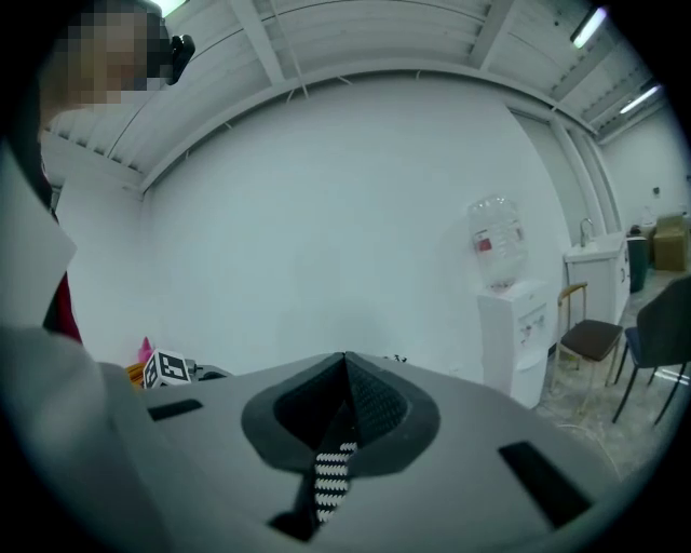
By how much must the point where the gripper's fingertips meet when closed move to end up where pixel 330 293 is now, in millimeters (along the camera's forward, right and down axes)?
(751, -72, 48)

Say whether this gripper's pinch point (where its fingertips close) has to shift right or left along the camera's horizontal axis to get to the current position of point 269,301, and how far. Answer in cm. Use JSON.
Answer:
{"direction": "left", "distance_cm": 43.4}

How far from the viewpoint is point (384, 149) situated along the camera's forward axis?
0.84 metres

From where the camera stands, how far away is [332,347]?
852mm

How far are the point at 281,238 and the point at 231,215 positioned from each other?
1.425 feet

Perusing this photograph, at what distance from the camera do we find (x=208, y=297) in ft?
3.05

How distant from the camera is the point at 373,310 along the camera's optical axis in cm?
83.7

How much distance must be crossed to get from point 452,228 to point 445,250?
13.8 cm

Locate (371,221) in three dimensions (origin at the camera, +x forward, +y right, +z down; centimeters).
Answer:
(84.3, 14.0, -27.9)

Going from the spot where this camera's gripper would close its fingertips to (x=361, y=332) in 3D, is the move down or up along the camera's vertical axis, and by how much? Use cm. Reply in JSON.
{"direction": "down", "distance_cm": 25.7}

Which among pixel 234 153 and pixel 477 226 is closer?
pixel 477 226

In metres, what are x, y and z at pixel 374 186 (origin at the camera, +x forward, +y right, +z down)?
(0.844, 0.159, -0.493)

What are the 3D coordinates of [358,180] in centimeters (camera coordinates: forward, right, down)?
(85.2, 7.5, -53.0)

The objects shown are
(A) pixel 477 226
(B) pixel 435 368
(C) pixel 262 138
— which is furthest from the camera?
(C) pixel 262 138

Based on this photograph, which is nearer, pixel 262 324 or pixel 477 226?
pixel 477 226

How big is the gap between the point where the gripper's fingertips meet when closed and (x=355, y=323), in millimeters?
769

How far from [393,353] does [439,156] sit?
48.27 inches

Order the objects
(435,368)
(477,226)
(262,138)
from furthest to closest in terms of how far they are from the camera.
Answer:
(262,138) → (435,368) → (477,226)

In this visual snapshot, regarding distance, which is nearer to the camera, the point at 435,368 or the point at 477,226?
the point at 477,226

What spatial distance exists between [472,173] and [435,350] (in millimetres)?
1120

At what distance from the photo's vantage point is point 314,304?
864 mm

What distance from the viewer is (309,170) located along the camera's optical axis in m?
0.88

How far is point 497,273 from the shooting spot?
64.0 cm

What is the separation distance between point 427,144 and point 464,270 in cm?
82.7

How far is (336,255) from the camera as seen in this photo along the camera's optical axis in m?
0.86

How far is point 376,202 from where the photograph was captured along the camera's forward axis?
842mm

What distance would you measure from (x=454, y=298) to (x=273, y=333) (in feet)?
3.43
